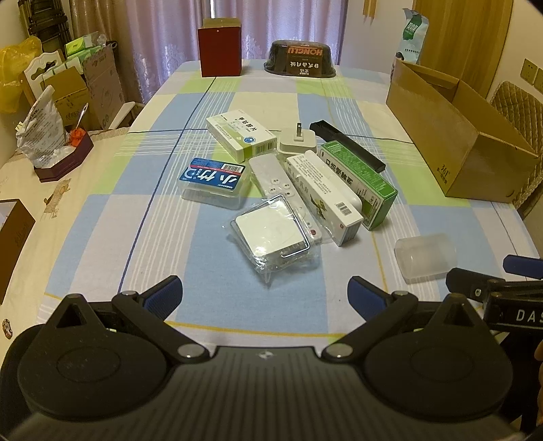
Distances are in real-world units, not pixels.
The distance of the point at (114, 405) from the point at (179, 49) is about 178.2 cm.
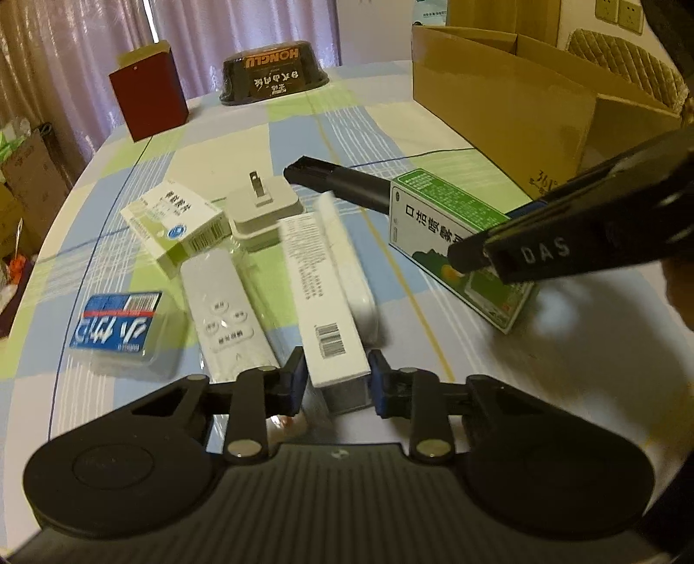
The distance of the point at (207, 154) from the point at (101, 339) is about 30.0 cm.
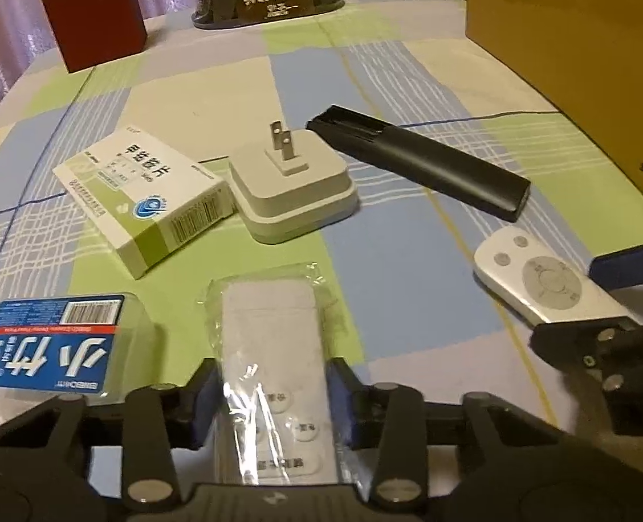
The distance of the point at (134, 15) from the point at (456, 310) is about 48.8 cm.
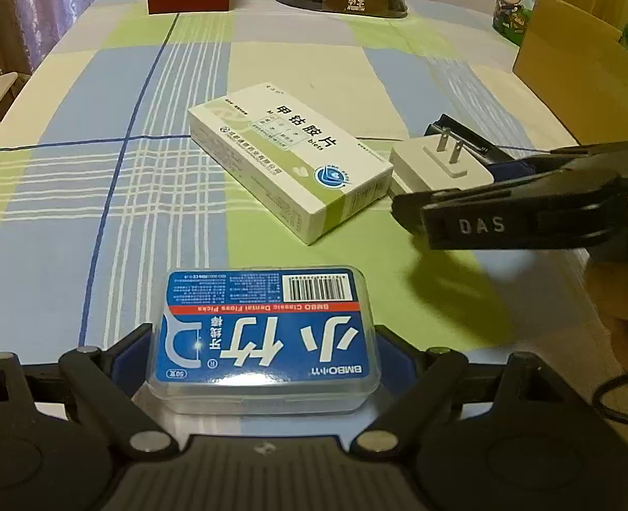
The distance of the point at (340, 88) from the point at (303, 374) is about 27.5 cm.
